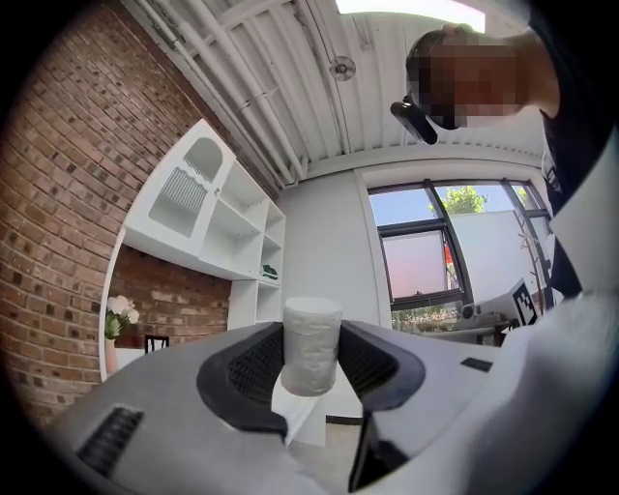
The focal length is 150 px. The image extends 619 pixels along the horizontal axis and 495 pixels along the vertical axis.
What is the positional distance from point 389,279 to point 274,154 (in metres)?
1.856

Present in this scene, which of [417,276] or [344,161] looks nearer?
[417,276]

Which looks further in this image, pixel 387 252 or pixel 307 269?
pixel 387 252

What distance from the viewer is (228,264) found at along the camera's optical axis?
3.162 ft

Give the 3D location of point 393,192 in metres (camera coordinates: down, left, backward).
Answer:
(-0.804, -1.205, -1.911)

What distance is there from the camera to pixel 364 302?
1.192 meters

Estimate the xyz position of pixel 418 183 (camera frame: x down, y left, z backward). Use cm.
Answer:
(-95.9, -159.5, -178.6)

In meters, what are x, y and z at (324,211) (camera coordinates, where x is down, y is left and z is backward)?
(-0.440, -0.161, -1.735)

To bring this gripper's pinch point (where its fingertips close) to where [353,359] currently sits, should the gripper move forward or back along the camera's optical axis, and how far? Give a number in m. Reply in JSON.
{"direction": "back", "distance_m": 0.026}

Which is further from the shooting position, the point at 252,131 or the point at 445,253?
the point at 445,253

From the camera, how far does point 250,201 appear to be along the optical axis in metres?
1.160

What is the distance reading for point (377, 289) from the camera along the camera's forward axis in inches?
46.78

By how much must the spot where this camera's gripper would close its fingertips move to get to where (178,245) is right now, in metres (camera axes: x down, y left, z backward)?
(-0.062, 0.507, -0.327)

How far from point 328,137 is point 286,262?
168.3 centimetres

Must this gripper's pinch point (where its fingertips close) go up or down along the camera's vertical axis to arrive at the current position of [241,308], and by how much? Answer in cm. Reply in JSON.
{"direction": "down", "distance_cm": 34.5}

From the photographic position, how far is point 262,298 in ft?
3.754

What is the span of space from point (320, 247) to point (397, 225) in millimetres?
1014

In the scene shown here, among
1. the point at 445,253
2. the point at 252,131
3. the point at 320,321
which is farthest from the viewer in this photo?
the point at 445,253

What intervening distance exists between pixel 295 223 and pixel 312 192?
529mm

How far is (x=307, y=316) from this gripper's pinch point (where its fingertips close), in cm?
1.9

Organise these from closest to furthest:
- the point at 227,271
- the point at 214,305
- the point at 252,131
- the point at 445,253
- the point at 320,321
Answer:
the point at 320,321 < the point at 227,271 < the point at 214,305 < the point at 252,131 < the point at 445,253

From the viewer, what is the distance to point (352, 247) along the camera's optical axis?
143.6 cm

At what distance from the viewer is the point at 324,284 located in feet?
4.491

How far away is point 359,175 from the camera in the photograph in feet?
5.859

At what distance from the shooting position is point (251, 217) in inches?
44.22

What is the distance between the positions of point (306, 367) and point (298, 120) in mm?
2089

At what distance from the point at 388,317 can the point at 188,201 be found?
1.512 metres
